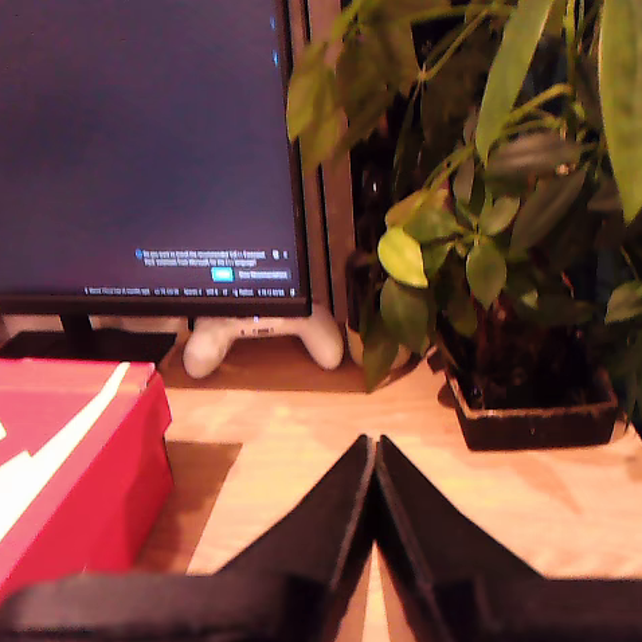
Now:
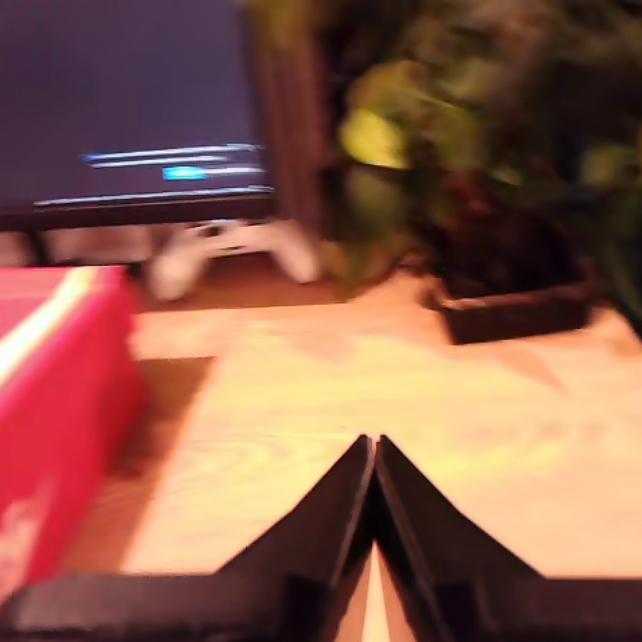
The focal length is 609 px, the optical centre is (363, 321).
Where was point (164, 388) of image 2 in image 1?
[189, 476]
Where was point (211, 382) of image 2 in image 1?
[235, 471]
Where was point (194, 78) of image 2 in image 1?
[243, 193]
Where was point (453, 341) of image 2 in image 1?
[472, 447]
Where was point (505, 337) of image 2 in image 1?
[524, 447]
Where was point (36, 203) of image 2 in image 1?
[86, 290]
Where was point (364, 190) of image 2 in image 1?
[395, 301]
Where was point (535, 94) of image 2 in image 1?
[563, 232]
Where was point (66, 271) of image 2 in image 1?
[109, 368]
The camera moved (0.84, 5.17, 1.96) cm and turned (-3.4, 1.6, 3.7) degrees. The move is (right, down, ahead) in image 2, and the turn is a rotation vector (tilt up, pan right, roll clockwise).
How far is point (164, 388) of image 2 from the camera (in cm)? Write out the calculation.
Match in image 1: (189, 476)
Lens distortion: small
Corrected for the turn = (189, 476) rotated by (3.4, -1.6, -3.7) degrees = (182, 450)
Shift in y = 450 - 388 = 62 px
Pixels from centre = 450 - 321 = 129 px
Depth = (focal length * move down - pixels from centre * move ahead) / shift = (609 * 5.17 - 129 * 1.96) / 62 = (3148.53 - 252.84) / 62 = 2895.69 / 62 = 46.7 cm
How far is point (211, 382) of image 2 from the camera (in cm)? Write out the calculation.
Match in image 1: (235, 471)
Lens distortion: small
Corrected for the turn = (235, 471) rotated by (3.4, -1.6, -3.7) degrees = (228, 442)
Shift in y = 442 - 382 = 60 px
Pixels from centre = 442 - 321 = 121 px
Depth = (focal length * move down - pixels from centre * move ahead) / shift = (609 * 5.17 - 121 * 1.96) / 60 = (3148.53 - 237.16) / 60 = 2911.37 / 60 = 48.5 cm
